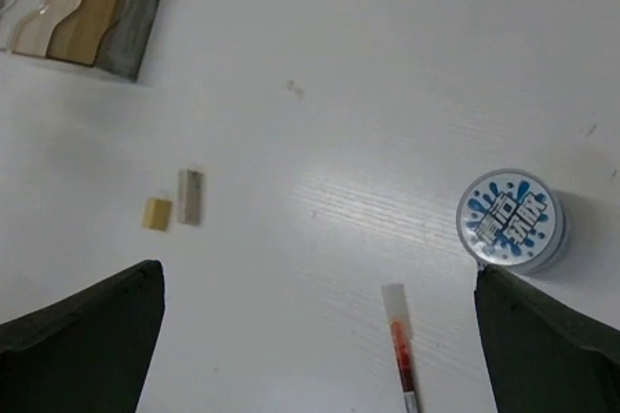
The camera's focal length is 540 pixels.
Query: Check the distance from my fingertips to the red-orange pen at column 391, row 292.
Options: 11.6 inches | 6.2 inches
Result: 11.6 inches
